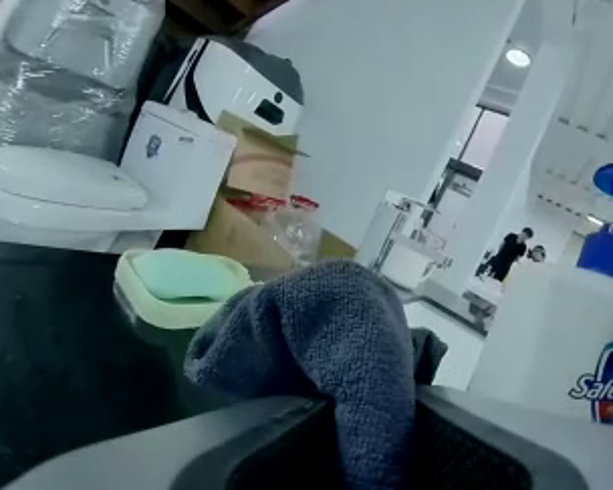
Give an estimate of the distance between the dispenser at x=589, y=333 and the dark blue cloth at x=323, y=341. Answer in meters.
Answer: roughly 0.090 metres
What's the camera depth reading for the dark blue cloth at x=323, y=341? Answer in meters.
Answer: roughly 0.087 metres
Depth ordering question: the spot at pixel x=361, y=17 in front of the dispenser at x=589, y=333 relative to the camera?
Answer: no
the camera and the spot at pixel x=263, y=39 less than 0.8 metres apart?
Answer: no
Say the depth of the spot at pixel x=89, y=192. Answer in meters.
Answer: roughly 0.684 metres
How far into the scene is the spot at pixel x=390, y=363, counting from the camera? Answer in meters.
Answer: roughly 0.080 metres
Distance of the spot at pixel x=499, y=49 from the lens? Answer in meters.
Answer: roughly 1.024 metres
